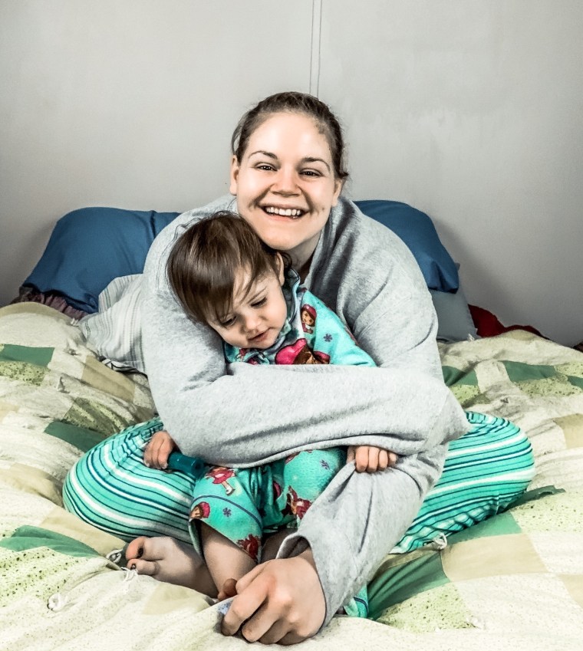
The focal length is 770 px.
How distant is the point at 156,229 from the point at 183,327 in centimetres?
115

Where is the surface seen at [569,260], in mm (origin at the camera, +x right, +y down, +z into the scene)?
(1053, -247, 2928)

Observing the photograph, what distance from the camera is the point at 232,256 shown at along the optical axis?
126 cm

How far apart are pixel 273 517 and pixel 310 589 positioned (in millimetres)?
282

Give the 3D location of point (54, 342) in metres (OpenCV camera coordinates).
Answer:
(-0.59, 0.04, 1.92)

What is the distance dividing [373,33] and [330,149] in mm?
1380

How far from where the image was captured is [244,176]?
4.71 feet

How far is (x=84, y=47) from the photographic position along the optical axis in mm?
2545

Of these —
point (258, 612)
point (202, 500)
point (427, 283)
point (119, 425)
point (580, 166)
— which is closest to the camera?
point (258, 612)

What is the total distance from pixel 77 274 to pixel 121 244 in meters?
0.16

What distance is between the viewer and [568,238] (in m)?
2.90

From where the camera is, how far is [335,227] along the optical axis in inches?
61.6

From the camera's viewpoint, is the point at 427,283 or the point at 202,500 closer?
the point at 202,500

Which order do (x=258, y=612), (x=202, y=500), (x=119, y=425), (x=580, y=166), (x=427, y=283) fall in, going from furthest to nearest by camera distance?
(x=580, y=166) → (x=427, y=283) → (x=119, y=425) → (x=202, y=500) → (x=258, y=612)

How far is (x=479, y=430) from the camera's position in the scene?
1437mm

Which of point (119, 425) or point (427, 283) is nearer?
point (119, 425)

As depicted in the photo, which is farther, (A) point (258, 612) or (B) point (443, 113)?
(B) point (443, 113)

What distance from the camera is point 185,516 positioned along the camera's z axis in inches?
50.0

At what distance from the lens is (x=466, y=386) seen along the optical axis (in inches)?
74.2

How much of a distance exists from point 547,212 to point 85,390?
189 centimetres

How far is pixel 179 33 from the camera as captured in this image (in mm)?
2574

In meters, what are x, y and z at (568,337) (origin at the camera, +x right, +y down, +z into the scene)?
(1.08, 0.05, 3.01)

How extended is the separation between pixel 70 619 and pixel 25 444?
0.55m
